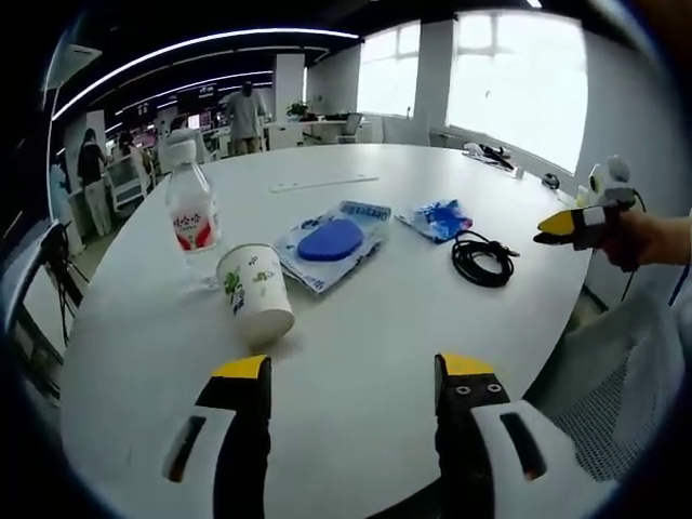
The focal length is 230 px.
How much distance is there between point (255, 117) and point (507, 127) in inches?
114.80

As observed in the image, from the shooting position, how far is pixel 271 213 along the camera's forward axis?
417 millimetres

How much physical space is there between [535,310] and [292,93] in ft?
20.940

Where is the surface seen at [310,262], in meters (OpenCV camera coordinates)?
(-0.055, 0.006, 0.294)

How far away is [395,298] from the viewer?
0.257 m

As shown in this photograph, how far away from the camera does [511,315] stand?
236 millimetres

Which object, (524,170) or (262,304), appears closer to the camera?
(262,304)

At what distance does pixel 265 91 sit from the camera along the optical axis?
454.4cm

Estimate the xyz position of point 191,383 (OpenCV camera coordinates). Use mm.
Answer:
(-151, 118, 149)

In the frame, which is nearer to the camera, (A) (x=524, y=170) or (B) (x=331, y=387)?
(B) (x=331, y=387)

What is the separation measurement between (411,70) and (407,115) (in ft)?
2.697

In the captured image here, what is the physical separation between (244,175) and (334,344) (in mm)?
636

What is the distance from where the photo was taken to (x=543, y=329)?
212mm

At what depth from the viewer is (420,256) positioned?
32.6 centimetres

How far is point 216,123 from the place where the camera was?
231.0 centimetres

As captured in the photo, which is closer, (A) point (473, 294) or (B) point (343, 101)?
(A) point (473, 294)

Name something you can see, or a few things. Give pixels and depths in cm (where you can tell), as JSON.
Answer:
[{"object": "paper cup", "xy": [255, 293], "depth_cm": 17.9}, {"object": "water bottle", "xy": [193, 220]}, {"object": "white table", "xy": [357, 314], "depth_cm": 23.7}]

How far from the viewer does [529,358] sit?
0.596ft
